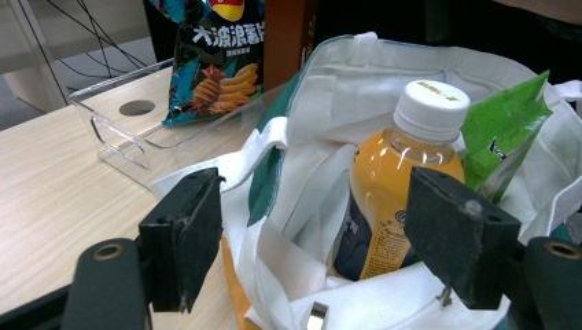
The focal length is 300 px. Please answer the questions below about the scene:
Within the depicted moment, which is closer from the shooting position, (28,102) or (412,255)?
(412,255)

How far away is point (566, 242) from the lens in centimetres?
6.2

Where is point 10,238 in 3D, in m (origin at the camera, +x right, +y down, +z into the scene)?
(-0.242, 0.063, 0.255)

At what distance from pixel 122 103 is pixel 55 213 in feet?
0.709

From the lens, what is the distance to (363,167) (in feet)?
0.523

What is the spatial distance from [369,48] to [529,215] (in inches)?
7.69

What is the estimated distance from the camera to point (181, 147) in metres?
0.251

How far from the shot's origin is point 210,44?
0.329m

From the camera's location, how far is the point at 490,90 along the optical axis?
1.007ft

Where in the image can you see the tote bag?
(309, 88)

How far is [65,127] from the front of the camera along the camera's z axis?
0.390m

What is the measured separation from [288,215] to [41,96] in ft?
5.764

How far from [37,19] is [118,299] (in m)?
1.664

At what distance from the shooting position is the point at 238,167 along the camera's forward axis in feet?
0.590

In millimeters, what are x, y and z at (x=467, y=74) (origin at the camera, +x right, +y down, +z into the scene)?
(187, -96, 313)

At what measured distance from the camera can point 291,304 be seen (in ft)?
0.561

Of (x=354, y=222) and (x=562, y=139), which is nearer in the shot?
(x=354, y=222)

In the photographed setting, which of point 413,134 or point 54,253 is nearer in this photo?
point 413,134
